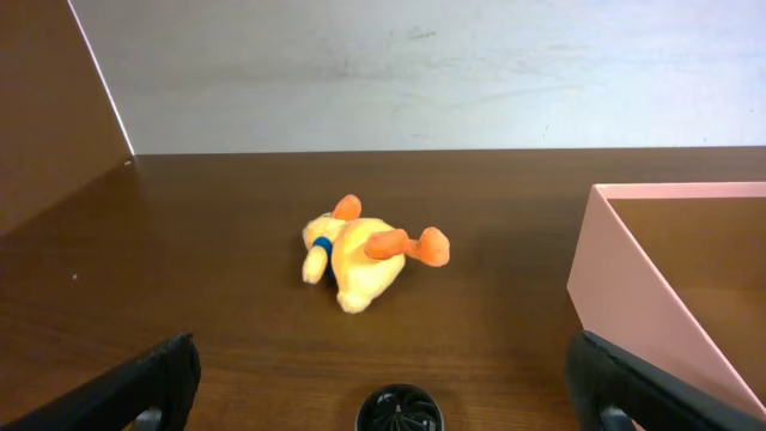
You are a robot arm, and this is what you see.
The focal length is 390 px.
Along the approach direction, how far must the gripper still advance to reach the plush duck at pixel (357, 247) (centimeters)? Write numbers in words.
Answer:
twenty centimetres
